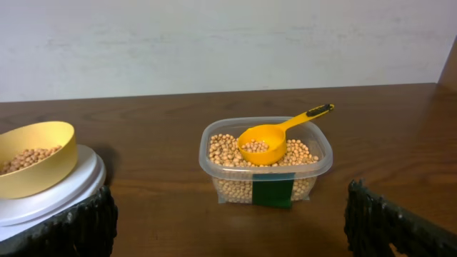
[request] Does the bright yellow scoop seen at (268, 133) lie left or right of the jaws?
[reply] right
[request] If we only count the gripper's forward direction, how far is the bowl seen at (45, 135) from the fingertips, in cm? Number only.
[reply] 22.3
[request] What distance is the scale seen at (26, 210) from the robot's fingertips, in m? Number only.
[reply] 0.291
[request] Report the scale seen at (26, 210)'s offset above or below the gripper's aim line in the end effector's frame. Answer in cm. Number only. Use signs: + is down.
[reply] +12.6
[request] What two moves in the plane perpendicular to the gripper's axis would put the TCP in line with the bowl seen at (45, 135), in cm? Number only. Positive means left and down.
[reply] (+26.4, +7.7)
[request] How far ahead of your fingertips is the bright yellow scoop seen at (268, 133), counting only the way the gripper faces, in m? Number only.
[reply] 0.207
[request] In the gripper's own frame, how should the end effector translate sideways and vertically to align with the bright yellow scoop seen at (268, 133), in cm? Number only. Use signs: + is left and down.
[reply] (-5.5, +6.5)
